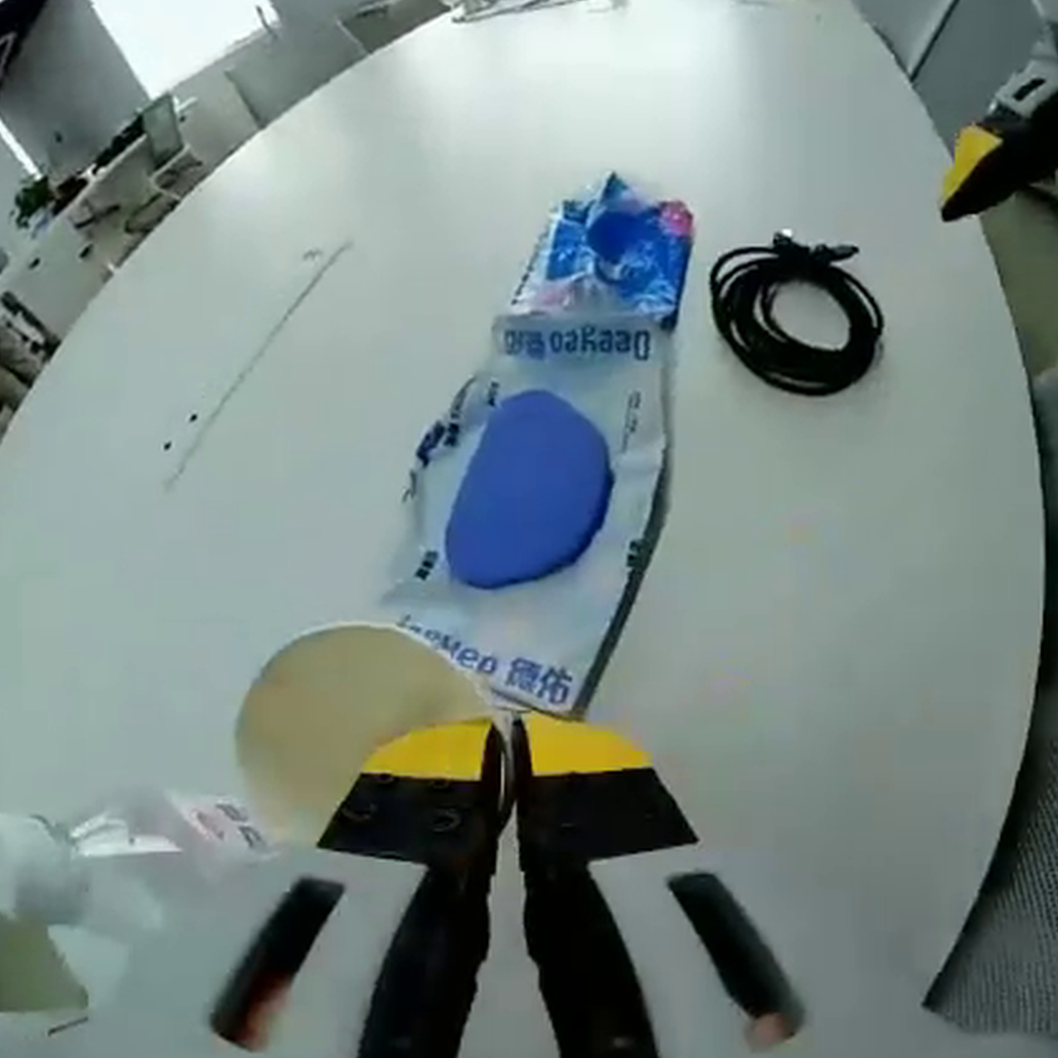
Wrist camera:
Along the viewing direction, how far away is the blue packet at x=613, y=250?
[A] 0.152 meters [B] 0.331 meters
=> [B] 0.331 meters
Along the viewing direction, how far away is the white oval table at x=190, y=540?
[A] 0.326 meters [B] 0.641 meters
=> [A] 0.326 meters
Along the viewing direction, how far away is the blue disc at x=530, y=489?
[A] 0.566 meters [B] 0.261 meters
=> [B] 0.261 meters
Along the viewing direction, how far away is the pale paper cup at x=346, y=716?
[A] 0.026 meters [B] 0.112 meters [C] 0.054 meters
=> [B] 0.112 meters
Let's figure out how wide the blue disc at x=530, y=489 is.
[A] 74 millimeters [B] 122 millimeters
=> [A] 74 millimeters
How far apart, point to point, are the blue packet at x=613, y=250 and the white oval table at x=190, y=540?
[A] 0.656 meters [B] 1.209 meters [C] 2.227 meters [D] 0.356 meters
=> [D] 0.356 meters
